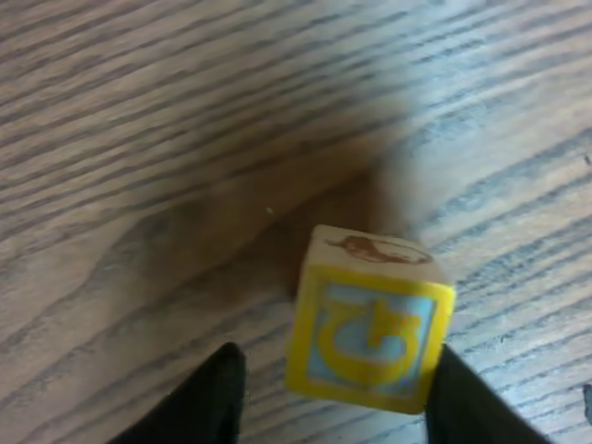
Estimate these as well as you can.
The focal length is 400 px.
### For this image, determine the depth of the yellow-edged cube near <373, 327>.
That's 7.7 cm.

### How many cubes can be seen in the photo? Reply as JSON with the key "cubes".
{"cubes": 1}

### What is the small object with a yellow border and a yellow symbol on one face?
It is a small cube-shaped block.

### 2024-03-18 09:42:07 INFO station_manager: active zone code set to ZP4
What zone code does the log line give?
ZP4

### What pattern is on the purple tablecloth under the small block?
There is no purple tablecloth; the block is over a brown surface with wood grain.

